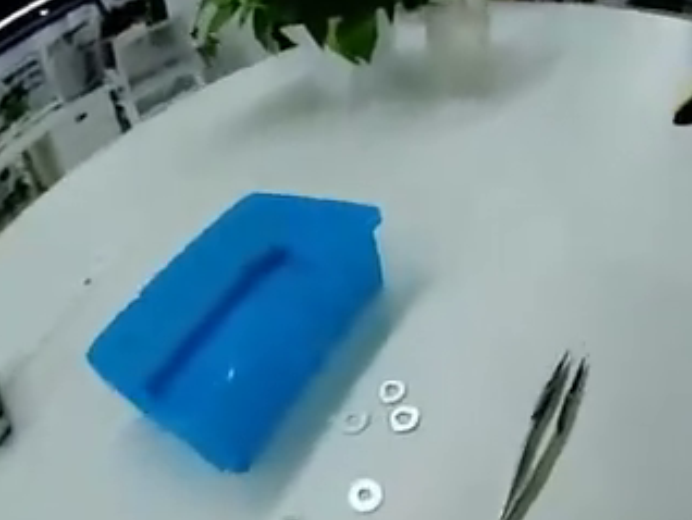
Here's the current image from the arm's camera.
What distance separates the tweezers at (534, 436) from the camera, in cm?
Approximately 18.4 centimeters.

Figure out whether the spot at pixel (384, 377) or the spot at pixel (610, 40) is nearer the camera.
That would be the spot at pixel (384, 377).

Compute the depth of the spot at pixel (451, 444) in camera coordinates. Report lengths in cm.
Roughly 19.4 centimeters.

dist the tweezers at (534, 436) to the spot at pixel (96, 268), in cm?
Around 44.4 centimeters, point to point.

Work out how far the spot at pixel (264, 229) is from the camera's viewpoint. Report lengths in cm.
Depth: 34.1 centimeters.

